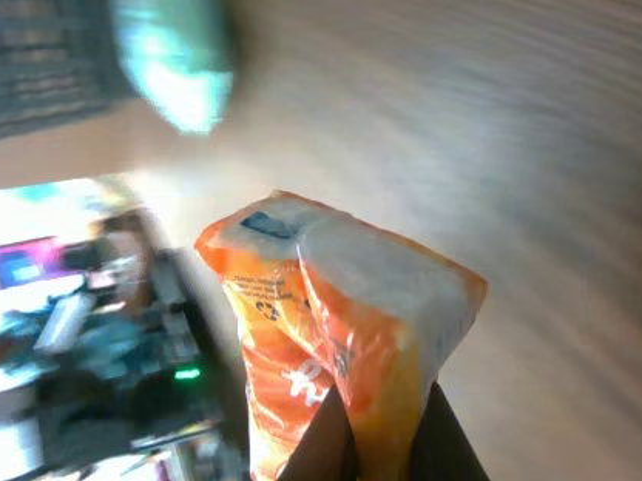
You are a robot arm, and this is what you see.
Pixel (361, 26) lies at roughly 15.9 centimetres from the camera.
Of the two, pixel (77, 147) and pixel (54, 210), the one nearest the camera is pixel (77, 147).
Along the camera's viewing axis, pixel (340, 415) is 7.9 centimetres out.
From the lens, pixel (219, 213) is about 39.0 centimetres away.
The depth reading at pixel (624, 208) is 9.1 centimetres.
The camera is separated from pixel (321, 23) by 18.1 centimetres.
